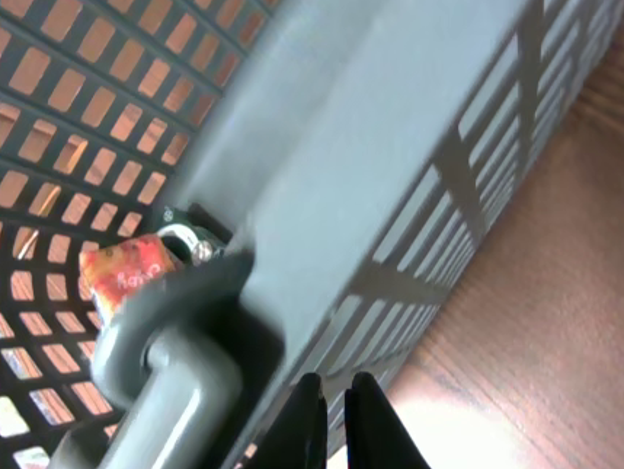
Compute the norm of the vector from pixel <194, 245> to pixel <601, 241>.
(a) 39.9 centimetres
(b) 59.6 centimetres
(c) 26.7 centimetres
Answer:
c
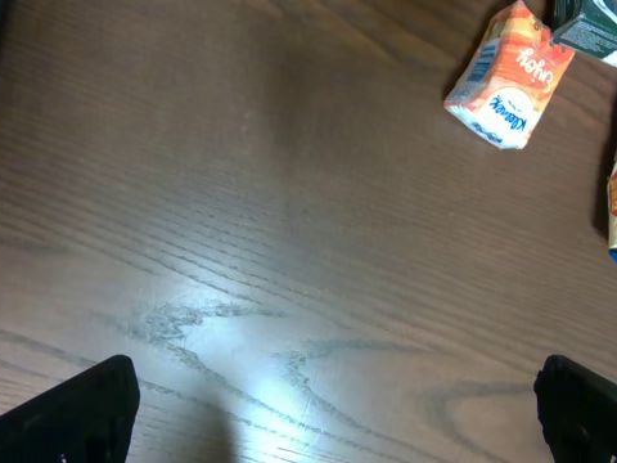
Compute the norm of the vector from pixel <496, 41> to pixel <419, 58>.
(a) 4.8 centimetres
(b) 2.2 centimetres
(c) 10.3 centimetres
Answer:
a
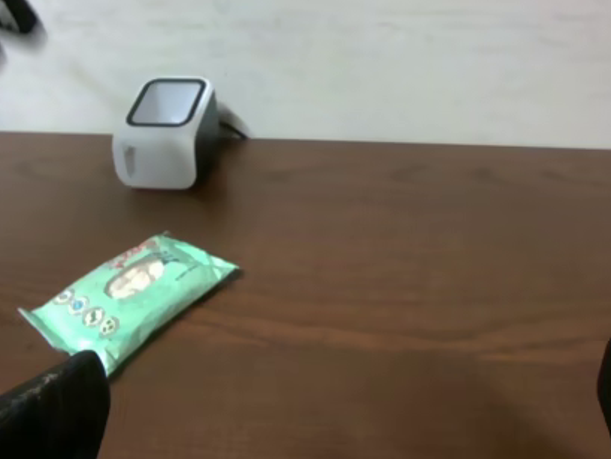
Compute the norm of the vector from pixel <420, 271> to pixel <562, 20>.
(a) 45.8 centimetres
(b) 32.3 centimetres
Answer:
b
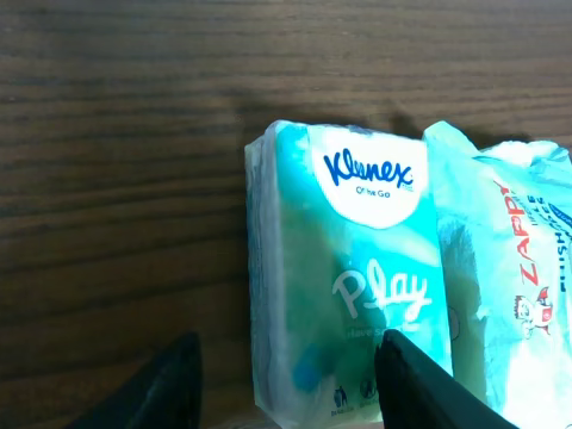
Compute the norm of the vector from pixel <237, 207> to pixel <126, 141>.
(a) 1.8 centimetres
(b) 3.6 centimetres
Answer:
b
